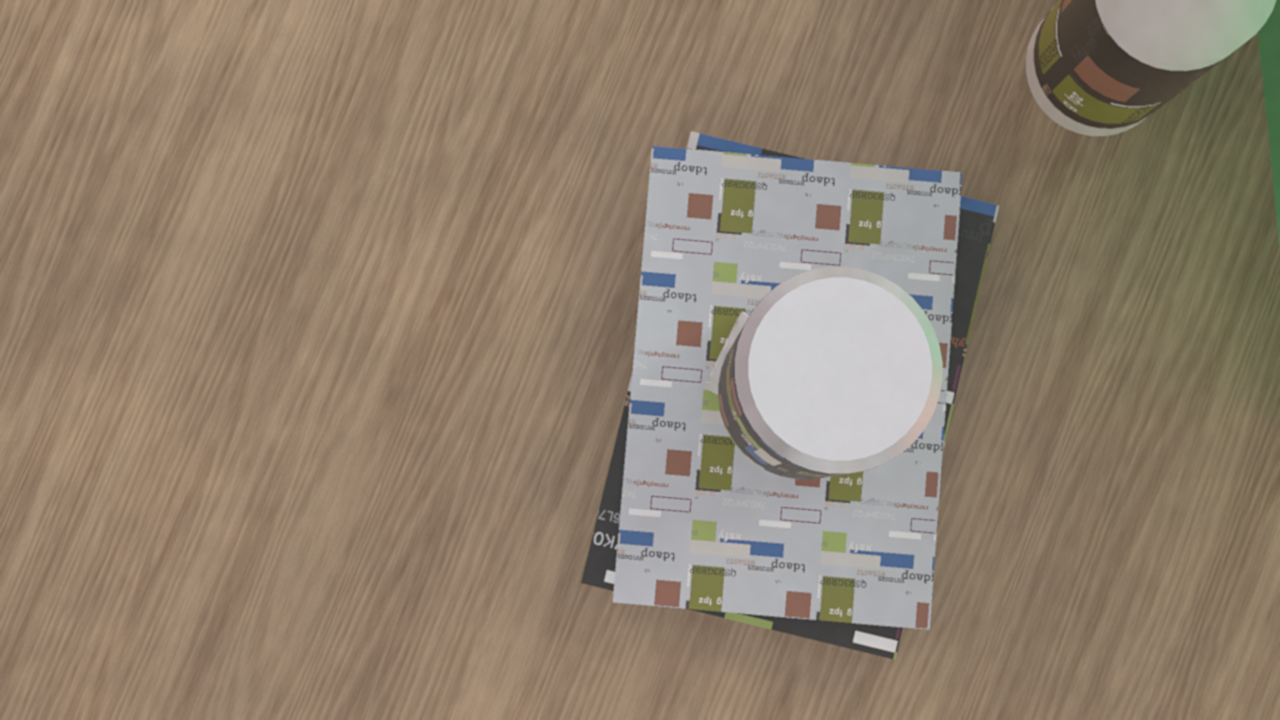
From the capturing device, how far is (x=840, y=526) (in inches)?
27.95

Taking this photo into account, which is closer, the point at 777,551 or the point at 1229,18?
the point at 1229,18

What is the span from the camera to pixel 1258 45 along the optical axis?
761 mm

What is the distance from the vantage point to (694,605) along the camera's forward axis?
2.320 feet

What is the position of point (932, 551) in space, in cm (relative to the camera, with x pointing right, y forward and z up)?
(11.6, 70.9, -7.6)

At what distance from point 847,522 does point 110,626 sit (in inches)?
12.07

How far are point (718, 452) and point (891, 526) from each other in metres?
0.075

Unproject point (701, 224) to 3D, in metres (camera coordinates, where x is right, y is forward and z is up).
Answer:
(0.025, 0.720, 0.055)

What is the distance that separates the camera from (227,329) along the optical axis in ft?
2.458

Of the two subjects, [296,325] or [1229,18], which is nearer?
[1229,18]

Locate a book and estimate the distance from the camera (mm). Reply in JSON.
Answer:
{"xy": [678, 438], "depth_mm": 713}

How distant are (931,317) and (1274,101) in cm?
17.7

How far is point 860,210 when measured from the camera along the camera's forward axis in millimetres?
721

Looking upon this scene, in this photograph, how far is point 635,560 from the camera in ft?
2.325

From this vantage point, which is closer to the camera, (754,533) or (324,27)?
(754,533)

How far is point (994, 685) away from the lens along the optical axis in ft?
2.421

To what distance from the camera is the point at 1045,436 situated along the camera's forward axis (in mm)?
747

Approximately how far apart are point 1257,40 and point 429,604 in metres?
0.424
